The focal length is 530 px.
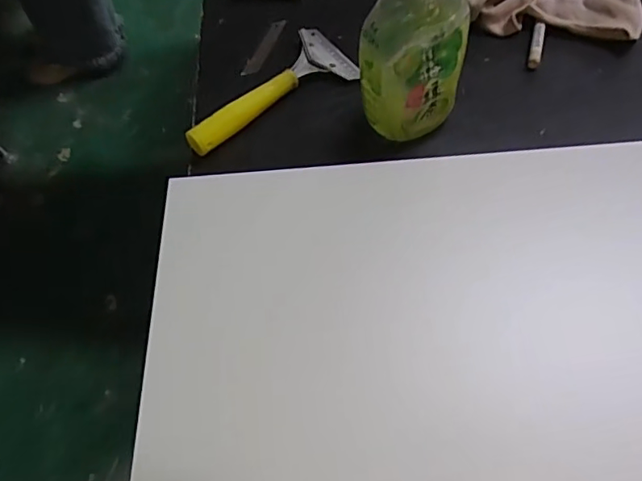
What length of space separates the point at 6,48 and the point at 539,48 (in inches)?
68.38

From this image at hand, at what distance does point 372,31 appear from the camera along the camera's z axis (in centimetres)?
47.0

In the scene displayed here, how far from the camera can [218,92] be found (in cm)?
61.8

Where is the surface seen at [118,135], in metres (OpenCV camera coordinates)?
(-0.655, -0.337, 1.726)

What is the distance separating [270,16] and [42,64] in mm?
1388

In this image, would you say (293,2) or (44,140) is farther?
(44,140)

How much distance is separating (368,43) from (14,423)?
120.9 cm

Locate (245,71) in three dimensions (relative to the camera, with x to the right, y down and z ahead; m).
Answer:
(-0.090, -0.201, 0.637)

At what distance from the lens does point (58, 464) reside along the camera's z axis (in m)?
1.217

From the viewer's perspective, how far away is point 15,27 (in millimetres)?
1727

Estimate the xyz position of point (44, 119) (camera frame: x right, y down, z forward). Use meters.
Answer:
(-0.890, -0.391, 1.722)

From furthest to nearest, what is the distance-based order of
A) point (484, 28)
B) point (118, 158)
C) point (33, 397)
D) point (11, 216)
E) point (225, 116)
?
point (118, 158)
point (11, 216)
point (33, 397)
point (484, 28)
point (225, 116)

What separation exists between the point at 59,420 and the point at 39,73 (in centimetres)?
111.9

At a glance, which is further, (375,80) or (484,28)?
(484,28)

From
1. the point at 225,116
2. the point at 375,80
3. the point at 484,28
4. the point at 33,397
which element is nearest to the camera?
the point at 375,80

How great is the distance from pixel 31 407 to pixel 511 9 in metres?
1.282

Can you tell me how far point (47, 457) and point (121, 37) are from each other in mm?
1403

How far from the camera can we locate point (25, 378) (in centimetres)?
127.5

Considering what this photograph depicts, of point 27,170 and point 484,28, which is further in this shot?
point 27,170

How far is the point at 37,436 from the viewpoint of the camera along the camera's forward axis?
1230 millimetres

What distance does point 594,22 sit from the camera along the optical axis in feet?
2.055

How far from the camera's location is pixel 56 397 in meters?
1.283

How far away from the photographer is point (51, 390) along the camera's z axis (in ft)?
4.219
